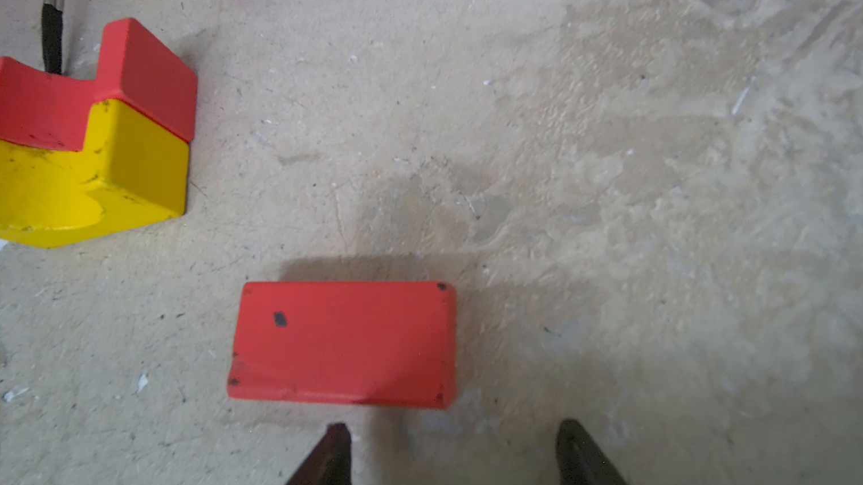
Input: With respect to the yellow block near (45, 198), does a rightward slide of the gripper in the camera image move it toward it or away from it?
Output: away from it
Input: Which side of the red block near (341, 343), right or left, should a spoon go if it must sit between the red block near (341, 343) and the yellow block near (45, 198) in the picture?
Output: left
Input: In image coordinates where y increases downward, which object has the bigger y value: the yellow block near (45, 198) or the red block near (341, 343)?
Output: the red block
